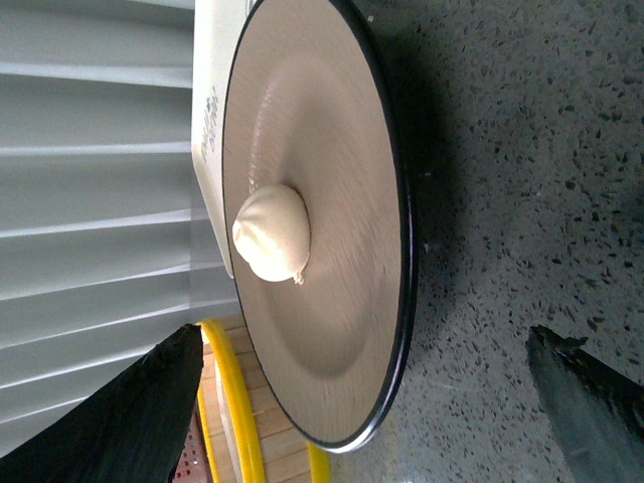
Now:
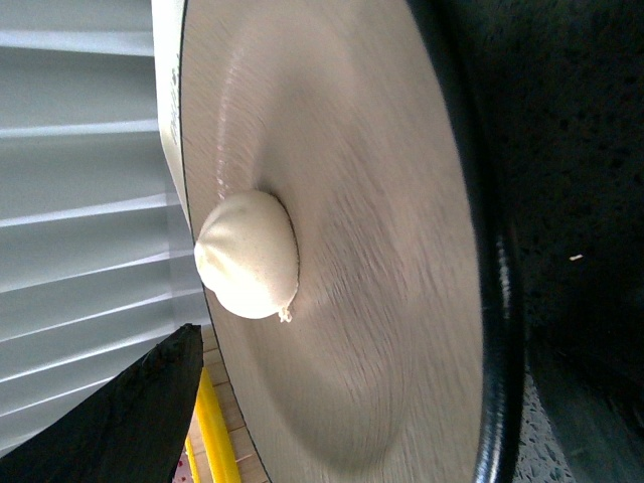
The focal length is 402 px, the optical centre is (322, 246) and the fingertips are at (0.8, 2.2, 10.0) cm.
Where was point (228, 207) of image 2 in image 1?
[260, 194]
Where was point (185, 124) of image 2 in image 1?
[227, 137]
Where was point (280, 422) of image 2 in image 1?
[292, 362]
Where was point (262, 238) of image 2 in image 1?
[284, 216]
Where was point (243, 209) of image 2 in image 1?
[271, 195]
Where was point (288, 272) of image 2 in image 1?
[302, 242]
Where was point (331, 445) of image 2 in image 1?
[329, 365]
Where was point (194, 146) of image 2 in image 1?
[233, 154]
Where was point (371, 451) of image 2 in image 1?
[354, 354]
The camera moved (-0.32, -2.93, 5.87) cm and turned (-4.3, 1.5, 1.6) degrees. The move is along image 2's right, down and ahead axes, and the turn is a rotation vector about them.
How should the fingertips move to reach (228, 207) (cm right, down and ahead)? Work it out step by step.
Same point in image 1: (260, 194)
Lens distortion: small
Without the rotation = (260, 194) rotated by (4.3, -1.5, -1.6) degrees = (246, 165)
Parallax in y = 165 - 207 = -42 px
Pixels from centre = 165 - 246 = -81 px
Depth = (focal length * move down - pixels from centre * move ahead) / parallax = (402 * (-2.93) - (-81) * 5.87) / (-42) = (-1177.86 - (-475.47)) / (-42) = -702.39 / (-42) = 16.7 cm
Right of the camera = (x - centre x) * depth / focal length = (228 - 322) * 16.7 / 402 = -3.9 cm
Down from the camera = (y - centre y) * depth / focal length = (207 - 246) * 16.7 / 402 = -1.6 cm
Offset = (right, down, depth) - fingertips = (-3.9, -1.6, 16.7) - (0.8, 2.2, 10.0) = (-4.7, -3.8, 6.7) cm
Between the fingers? no
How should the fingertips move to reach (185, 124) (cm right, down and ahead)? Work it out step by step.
Same point in image 1: (227, 137)
Lens distortion: small
Without the rotation = (227, 137) rotated by (4.3, -1.5, -1.6) degrees = (210, 106)
Parallax in x = 210 - 185 = 25 px
Pixels from centre = 210 - 322 = -112 px
Depth = (focal length * move right - pixels from centre * move ahead) / parallax = (402 * (-0.32) - (-112) * 5.87) / 25 = (-128.64 - (-657.44)) / 25 = 528.8 / 25 = 21.2 cm
Right of the camera = (x - centre x) * depth / focal length = (185 - 322) * 21.2 / 402 = -7.2 cm
Down from the camera = (y - centre y) * depth / focal length = (124 - 246) * 21.2 / 402 = -6.4 cm
Offset = (right, down, depth) - fingertips = (-7.2, -6.4, 21.2) - (0.8, 2.2, 10.0) = (-8.0, -8.6, 11.2) cm
Between the fingers? no
